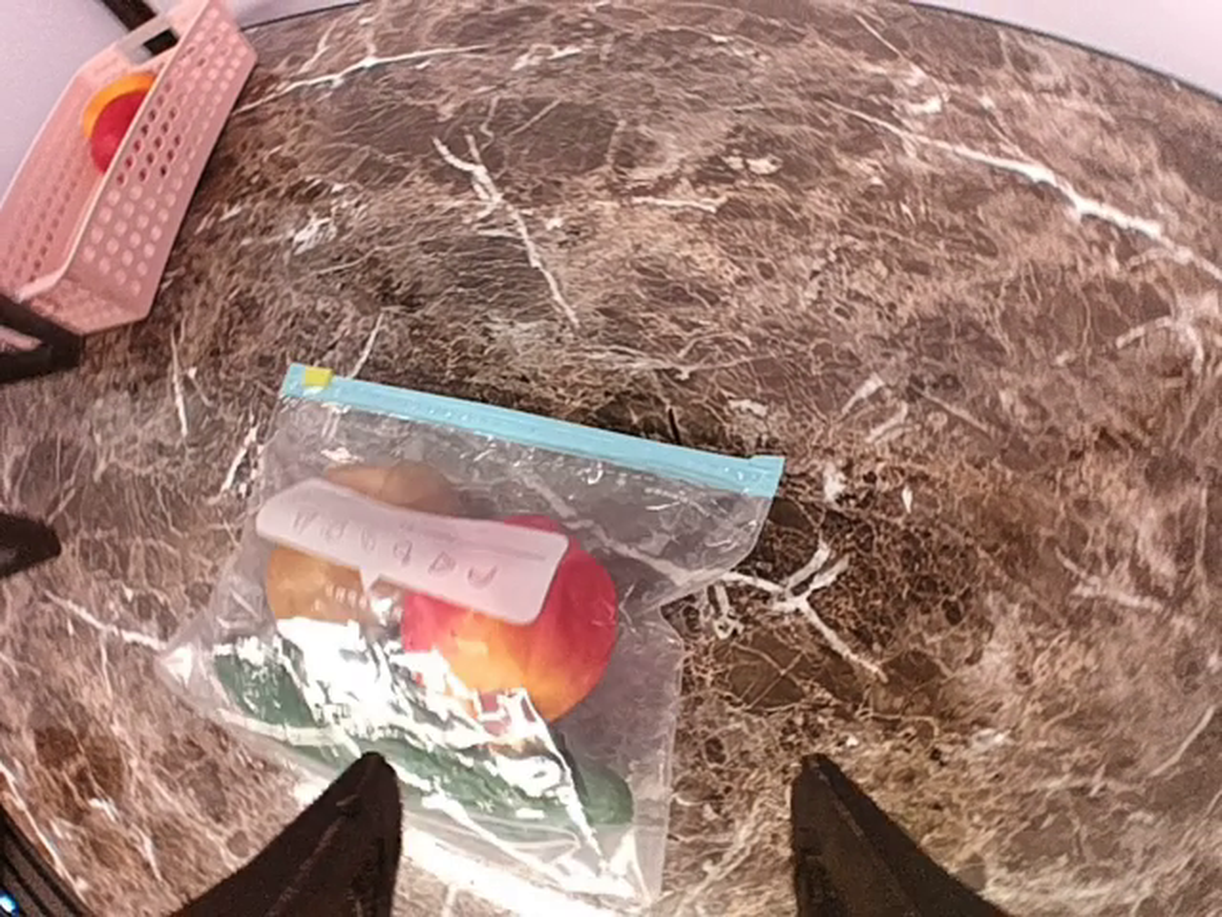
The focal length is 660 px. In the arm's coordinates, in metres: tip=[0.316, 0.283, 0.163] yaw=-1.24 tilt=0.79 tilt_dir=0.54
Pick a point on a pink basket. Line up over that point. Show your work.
Pink basket: at (86, 237)
Going straight down, the gripper lands at: (680, 720)
Gap right in the picture ≈ -0.340 m
Gap up in the picture ≈ 0.252 m
Picture right, in the arm's axes = (cos(yaw), sin(yaw)) = (cos(-1.24), sin(-1.24)) = (0.325, -0.946)
Picture up, in the arm's axes = (-sin(yaw), cos(yaw)) = (0.946, 0.325)
Move = gap right × picture right + gap up × picture up = -0.340 × (0.325, -0.946) + 0.252 × (0.946, 0.325) = (0.128, 0.404) m
New position = tip + move = (0.316, 0.283) + (0.128, 0.404) = (0.444, 0.687) m
Distance to move = √(0.128² + 0.404²) = 0.424 m
Lined up already (within 0.02 m)? 0.424 ≥ 0.02, so no
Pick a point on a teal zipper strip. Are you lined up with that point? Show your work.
Teal zipper strip: at (745, 476)
Going straight down, the gripper lands at: (680, 720)
Gap right in the picture ≈ 0.029 m
Gap up in the picture ≈ 0.094 m
Picture right, in the arm's axes = (cos(yaw), sin(yaw)) = (cos(-1.24), sin(-1.24)) = (0.325, -0.946)
Picture up, in the arm's axes = (-sin(yaw), cos(yaw)) = (0.946, 0.325)
Move = gap right × picture right + gap up × picture up = 0.029 × (0.325, -0.946) + 0.094 × (0.946, 0.325) = (0.098, 0.003) m
New position = tip + move = (0.316, 0.283) + (0.098, 0.003) = (0.414, 0.286) m
Distance to move = √(0.098² + 0.003²) = 0.098 m
Lined up (within 0.02 m)? 0.098 ≥ 0.02, so no
